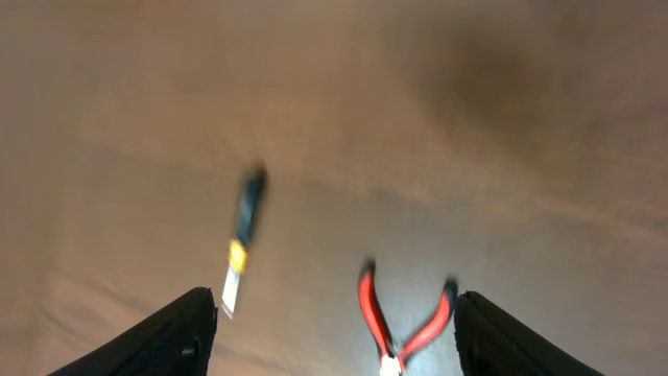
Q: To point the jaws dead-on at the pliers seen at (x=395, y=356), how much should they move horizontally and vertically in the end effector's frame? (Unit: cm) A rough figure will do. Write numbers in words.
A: right: five centimetres and down: eighteen centimetres
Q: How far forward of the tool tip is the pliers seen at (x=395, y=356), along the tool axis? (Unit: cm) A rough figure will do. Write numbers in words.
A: thirteen centimetres
